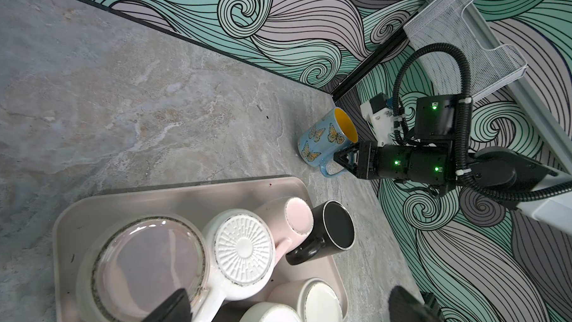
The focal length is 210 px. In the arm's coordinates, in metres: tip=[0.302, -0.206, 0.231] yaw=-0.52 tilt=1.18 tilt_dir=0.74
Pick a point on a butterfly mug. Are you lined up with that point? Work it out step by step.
Butterfly mug: pixel (328, 137)
Spot straight below the gripper: (168, 321)
Error right in the image ≈ 0.208 m
Error up in the image ≈ 0.313 m
Image right, in the arm's axes = (cos(yaw), sin(yaw)) = (cos(-0.52), sin(-0.52)) = (0.868, -0.497)
Image up, in the arm's axes = (-sin(yaw), cos(yaw)) = (0.497, 0.868)
Move = error right * image right + error up * image up = 0.208 * (0.868, -0.497) + 0.313 * (0.497, 0.868) = (0.336, 0.168) m
New position = tip + move = (0.302, -0.206) + (0.336, 0.168) = (0.638, -0.038) m
Distance to move = sqrt(0.336^2 + 0.168^2) = 0.376 m
Lined up (within 0.02 m)? 0.376 >= 0.02, so no
